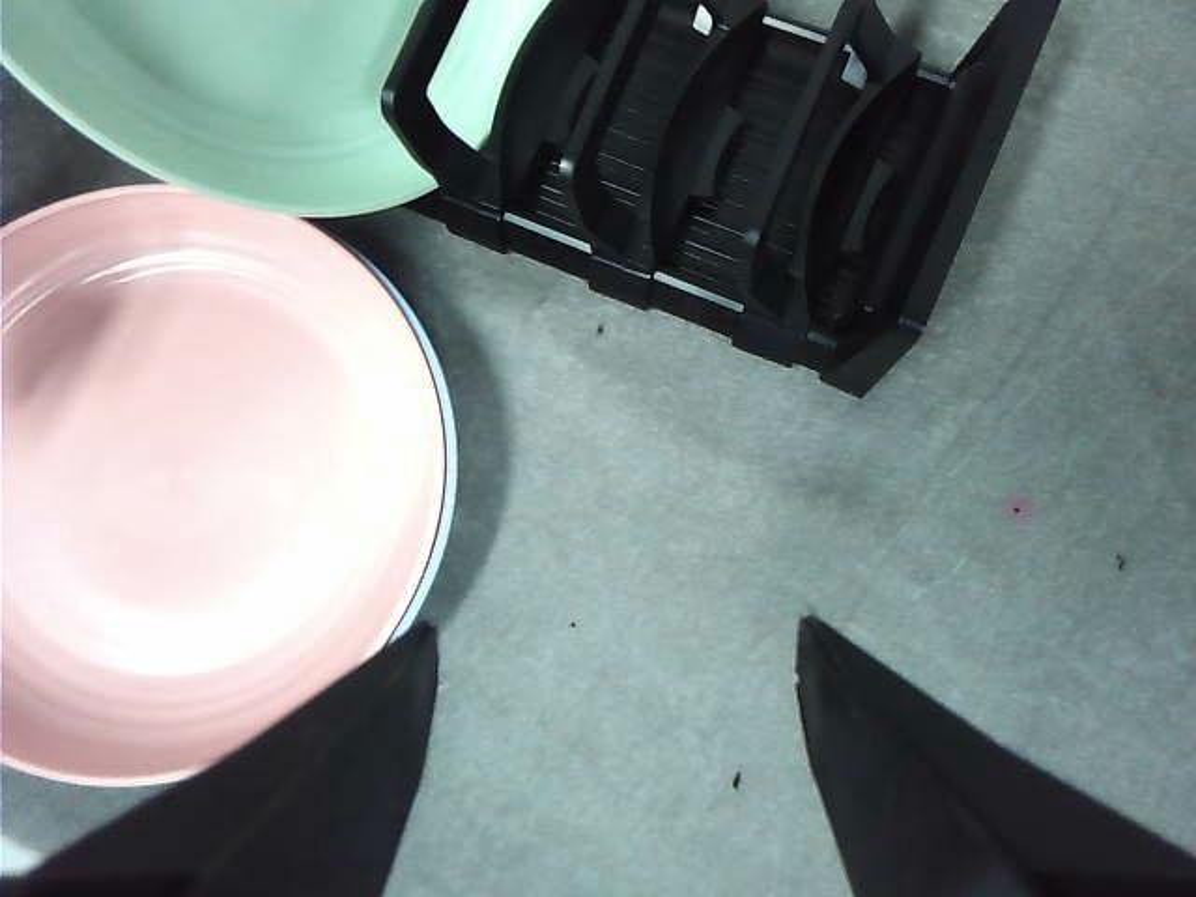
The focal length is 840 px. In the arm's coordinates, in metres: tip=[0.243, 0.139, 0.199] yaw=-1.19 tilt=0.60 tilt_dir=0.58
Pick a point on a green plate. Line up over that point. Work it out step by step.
Green plate: at (243, 101)
Spot straight below the gripper: (681, 638)
Gap right in the image ≈ -0.138 m
Gap up in the image ≈ 0.170 m
Image right, in the arm's axes = (cos(yaw), sin(yaw)) = (cos(-1.19), sin(-1.19)) = (0.372, -0.928)
Image up, in the arm's axes = (-sin(yaw), cos(yaw)) = (0.928, 0.372)
Move = gap right × image right + gap up × image up = -0.138 × (0.372, -0.928) + 0.170 × (0.928, 0.372) = (0.106, 0.191) m
New position = tip + move = (0.243, 0.139) + (0.106, 0.191) = (0.349, 0.330) m
Length of the move = √(0.106² + 0.191²) = 0.218 m
Lined up before moving (within 0.02 m)? 0.218 ≥ 0.02, so no
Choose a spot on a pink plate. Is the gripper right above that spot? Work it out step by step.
Pink plate: at (230, 425)
Spot straight below the gripper: (681, 638)
Gap right in the image ≈ -0.163 m
Gap up in the image ≈ 0.075 m
Image right, in the arm's axes = (cos(yaw), sin(yaw)) = (cos(-1.19), sin(-1.19)) = (0.372, -0.928)
Image up, in the arm's axes = (-sin(yaw), cos(yaw)) = (0.928, 0.372)
Move = gap right × image right + gap up × image up = -0.163 × (0.372, -0.928) + 0.075 × (0.928, 0.372) = (0.009, 0.179) m
New position = tip + move = (0.243, 0.139) + (0.009, 0.179) = (0.252, 0.318) m
Length of the move = √(0.009² + 0.179²) = 0.179 m
Lined up (within 0.02 m)? 0.179 ≥ 0.02, so no
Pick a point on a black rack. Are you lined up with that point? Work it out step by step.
Black rack: at (819, 251)
Spot straight below the gripper: (681, 638)
Gap right in the image ≈ 0.050 m
Gap up in the image ≈ 0.130 m
Image right, in the arm's axes = (cos(yaw), sin(yaw)) = (cos(-1.19), sin(-1.19)) = (0.372, -0.928)
Image up, in the arm's axes = (-sin(yaw), cos(yaw)) = (0.928, 0.372)
Move = gap right × image right + gap up × image up = 0.050 × (0.372, -0.928) + 0.130 × (0.928, 0.372) = (0.139, 0.002) m
New position = tip + move = (0.243, 0.139) + (0.139, 0.002) = (0.382, 0.141) m
Length of the move = √(0.139² + 0.002²) = 0.139 m
Lined up (within 0.02 m)? 0.139 ≥ 0.02, so no
